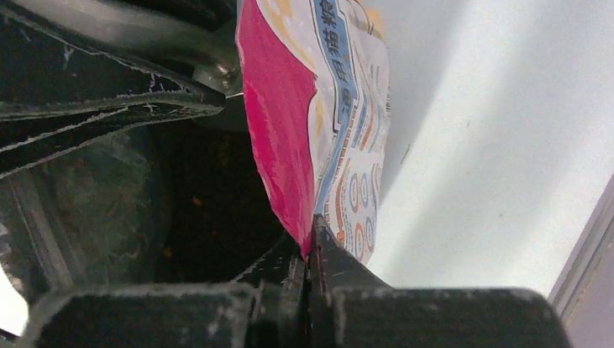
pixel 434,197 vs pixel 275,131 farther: pixel 434,197
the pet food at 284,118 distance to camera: 4.7 inches
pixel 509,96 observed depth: 17.0 inches
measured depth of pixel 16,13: 3.3 inches
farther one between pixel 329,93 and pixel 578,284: pixel 578,284
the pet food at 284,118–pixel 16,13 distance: 2.8 inches
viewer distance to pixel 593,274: 18.6 inches
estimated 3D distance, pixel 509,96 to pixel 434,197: 6.0 inches
